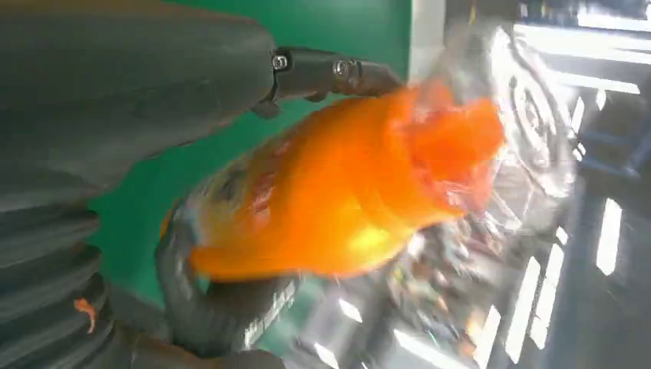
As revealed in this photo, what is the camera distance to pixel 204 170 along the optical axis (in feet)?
1.25

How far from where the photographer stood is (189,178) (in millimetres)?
365

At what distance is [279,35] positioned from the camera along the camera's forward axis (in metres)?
0.43
